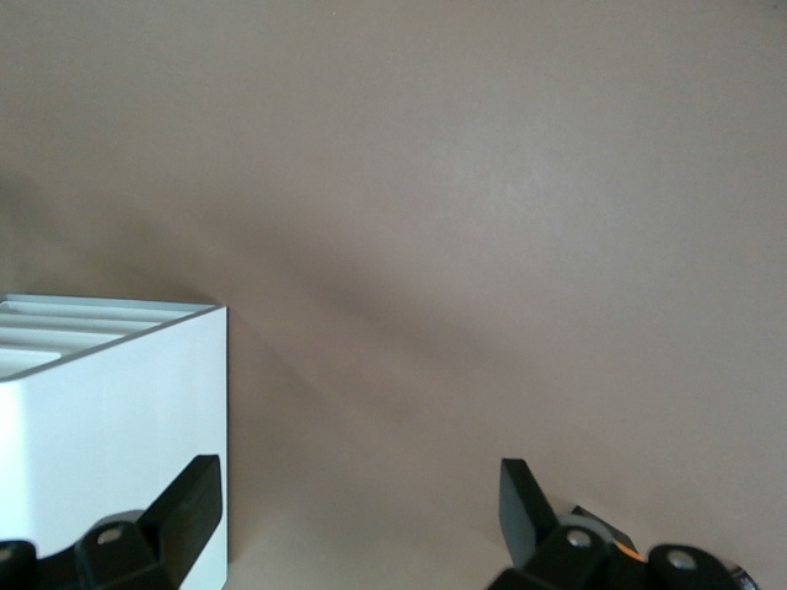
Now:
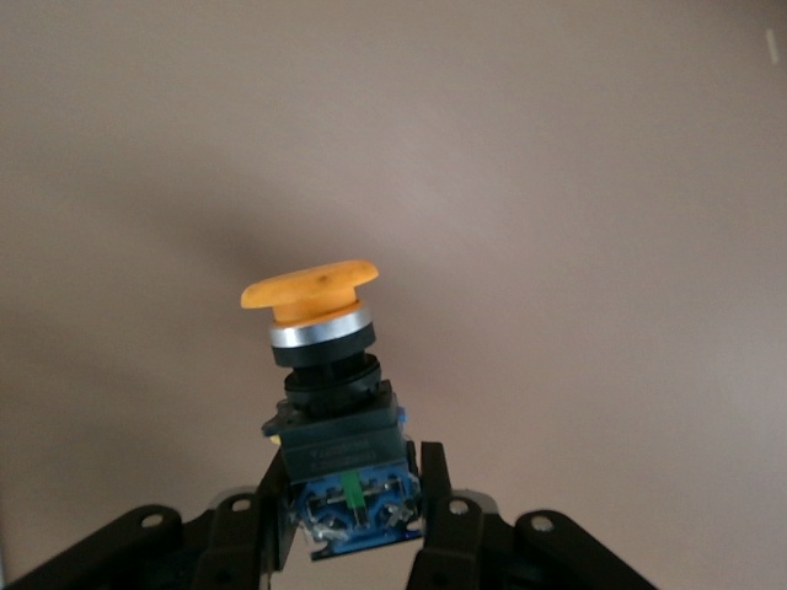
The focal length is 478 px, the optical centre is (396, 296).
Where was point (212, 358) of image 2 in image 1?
[374, 273]
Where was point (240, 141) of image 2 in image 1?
[407, 116]
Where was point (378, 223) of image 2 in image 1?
[502, 176]
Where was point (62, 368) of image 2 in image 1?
[274, 274]
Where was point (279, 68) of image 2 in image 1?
[438, 64]
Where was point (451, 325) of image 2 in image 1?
[556, 257]
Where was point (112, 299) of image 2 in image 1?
[311, 226]
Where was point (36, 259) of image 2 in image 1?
[266, 197]
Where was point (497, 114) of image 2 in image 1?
[600, 93]
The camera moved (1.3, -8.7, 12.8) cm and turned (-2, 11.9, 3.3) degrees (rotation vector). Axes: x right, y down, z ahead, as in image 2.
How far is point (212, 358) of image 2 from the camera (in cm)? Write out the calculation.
In image 1: (374, 273)
Lens distortion: small
With the camera's turn undone = (374, 273) rotated by (2, -11.9, -3.3) degrees = (270, 259)
Shift in y = 259 - 358 = -99 px
Pixels from centre = 259 - 296 = -37 px
Depth = (focal length × move down - pixels from centre × move ahead) / shift = (478 × (-8.7) - (-37) × 12.8) / (-99) = (-4158.6 - (-473.6)) / (-99) = -3685 / (-99) = 37.2 cm
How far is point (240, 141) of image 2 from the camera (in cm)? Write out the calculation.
In image 1: (407, 116)
Lens distortion: small
With the camera's turn undone = (407, 116) rotated by (2, -11.9, -3.3) degrees = (295, 95)
Shift in x = 295 - 240 = 55 px
Pixels from centre = 295 - 396 = -101 px
Depth = (focal length × move right - pixels from centre × move ahead) / shift = (478 × 1.3 - (-101) × 12.8) / 55 = (621.4 - (-1292.8)) / 55 = 1914.2 / 55 = 34.8 cm
